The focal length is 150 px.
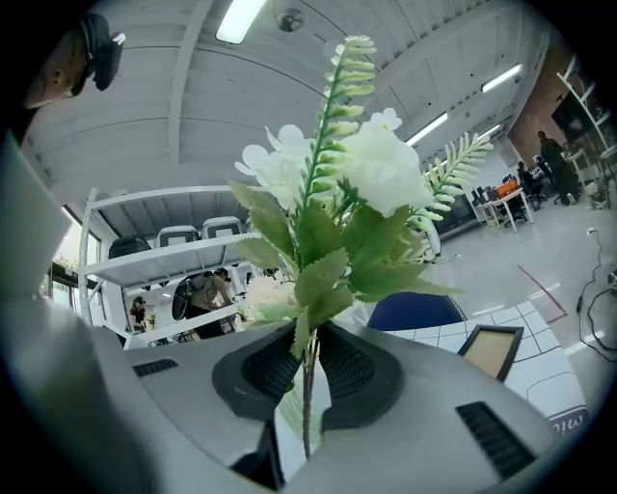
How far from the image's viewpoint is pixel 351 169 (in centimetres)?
8.6

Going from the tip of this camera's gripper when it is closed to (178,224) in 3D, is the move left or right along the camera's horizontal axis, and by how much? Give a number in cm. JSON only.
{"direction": "left", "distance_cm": 122.6}

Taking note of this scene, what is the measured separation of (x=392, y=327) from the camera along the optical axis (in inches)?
18.37

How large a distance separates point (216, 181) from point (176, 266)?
1501 millimetres

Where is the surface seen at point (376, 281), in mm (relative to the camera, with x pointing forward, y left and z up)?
(98, -47, -24)

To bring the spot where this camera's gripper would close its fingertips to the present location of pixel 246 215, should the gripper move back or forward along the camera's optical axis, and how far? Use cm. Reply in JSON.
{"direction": "forward", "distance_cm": 139.9}

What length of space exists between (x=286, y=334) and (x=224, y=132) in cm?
218.9

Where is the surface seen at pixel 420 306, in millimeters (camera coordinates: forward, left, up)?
(452, -418, -223)

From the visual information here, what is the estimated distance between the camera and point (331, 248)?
9.8 cm

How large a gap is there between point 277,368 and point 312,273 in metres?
0.062

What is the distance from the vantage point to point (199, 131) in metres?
1.166

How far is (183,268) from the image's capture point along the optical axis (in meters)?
1.009

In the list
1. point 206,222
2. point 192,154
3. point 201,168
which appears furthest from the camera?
point 201,168

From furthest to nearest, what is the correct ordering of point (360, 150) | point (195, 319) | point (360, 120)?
point (360, 120)
point (195, 319)
point (360, 150)

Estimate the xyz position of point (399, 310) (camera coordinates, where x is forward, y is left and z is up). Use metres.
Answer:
(0.508, -0.360, -0.253)

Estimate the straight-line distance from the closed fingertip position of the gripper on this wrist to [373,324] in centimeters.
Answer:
59.6

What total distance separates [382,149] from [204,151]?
7.387 feet

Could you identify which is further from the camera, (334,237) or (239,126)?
(239,126)

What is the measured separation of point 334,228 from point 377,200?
34mm

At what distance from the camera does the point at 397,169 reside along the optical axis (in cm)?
7.9

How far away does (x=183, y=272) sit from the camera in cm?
108.2

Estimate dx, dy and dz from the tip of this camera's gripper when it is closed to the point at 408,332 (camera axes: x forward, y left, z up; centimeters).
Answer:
(25.2, -30.6, -20.7)

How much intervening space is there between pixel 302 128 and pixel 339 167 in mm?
2370

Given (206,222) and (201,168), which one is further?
(201,168)

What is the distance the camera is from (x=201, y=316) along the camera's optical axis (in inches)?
25.43

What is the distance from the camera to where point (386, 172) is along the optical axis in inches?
3.18

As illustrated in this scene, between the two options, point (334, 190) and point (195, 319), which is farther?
point (195, 319)
